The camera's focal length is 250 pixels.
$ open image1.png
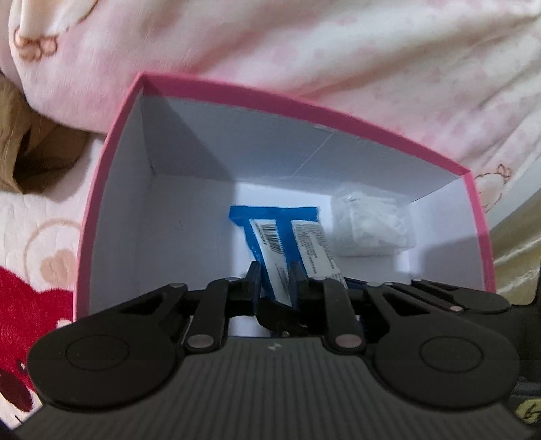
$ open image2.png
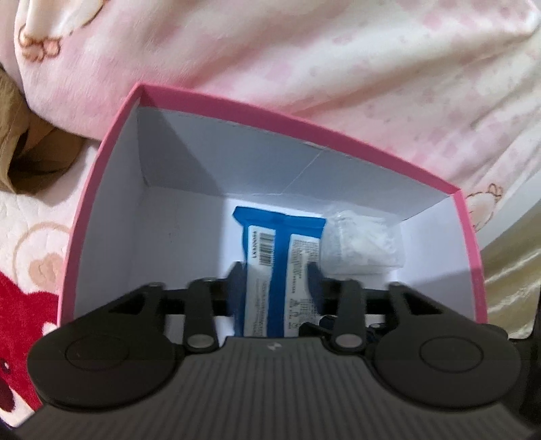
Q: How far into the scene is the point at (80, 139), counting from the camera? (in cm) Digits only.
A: 17.4
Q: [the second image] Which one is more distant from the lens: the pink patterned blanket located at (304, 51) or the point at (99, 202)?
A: pink patterned blanket located at (304, 51)
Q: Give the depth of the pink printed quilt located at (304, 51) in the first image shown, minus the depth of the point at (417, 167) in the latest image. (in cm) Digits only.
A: -4.0
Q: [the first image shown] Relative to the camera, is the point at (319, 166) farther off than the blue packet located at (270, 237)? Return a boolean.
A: true
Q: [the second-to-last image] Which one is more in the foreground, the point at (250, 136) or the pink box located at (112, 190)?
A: pink box located at (112, 190)
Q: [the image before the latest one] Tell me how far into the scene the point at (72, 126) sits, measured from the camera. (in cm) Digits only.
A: 14.2
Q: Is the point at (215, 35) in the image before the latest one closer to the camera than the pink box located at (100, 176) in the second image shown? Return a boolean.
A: false
